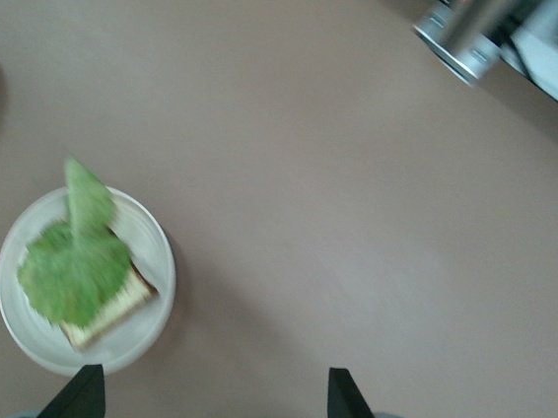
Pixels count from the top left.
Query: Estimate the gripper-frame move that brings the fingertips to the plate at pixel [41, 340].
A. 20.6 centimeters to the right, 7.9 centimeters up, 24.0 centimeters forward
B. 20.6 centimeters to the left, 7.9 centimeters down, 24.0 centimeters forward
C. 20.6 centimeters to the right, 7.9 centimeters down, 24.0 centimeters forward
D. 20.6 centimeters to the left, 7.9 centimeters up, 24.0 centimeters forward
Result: B.
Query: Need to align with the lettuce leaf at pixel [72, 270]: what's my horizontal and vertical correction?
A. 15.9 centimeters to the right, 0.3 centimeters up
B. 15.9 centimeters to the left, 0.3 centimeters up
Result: B.
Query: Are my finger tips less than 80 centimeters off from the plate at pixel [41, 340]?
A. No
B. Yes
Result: B.
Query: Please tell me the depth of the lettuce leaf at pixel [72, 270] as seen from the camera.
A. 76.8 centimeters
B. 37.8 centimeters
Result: B.
